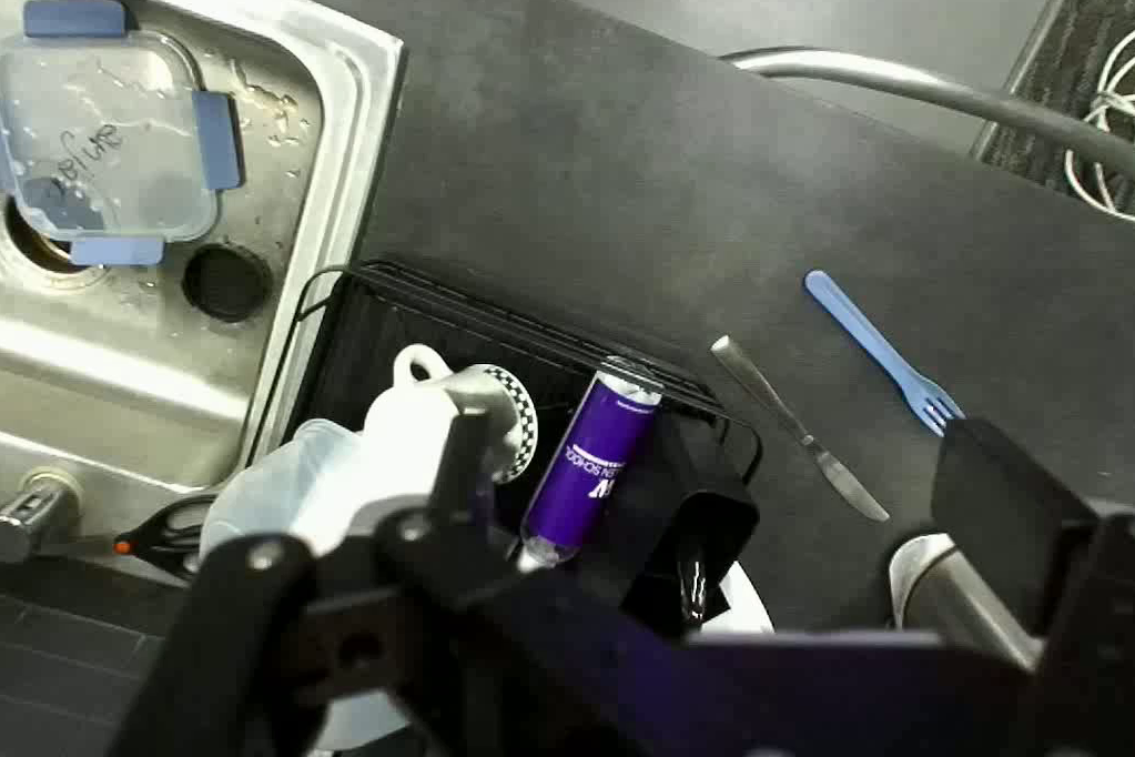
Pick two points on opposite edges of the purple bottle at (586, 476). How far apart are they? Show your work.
Actual span: about 4.6 cm
Edges: (552, 459), (612, 489)
Span in the image = sqrt((612 - 552)^2 + (489 - 459)^2) = 67 px
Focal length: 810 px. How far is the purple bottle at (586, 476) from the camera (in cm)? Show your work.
Depth = focal length * actual span / span in the image = 810 * 4.6 / 67 = 55.6 cm
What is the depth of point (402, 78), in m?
0.553
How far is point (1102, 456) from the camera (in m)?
0.666
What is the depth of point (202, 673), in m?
0.086
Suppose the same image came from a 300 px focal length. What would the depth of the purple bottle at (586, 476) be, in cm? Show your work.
Depth = focal length * actual span / span in the image = 300 * 4.6 / 67 = 20.6 cm
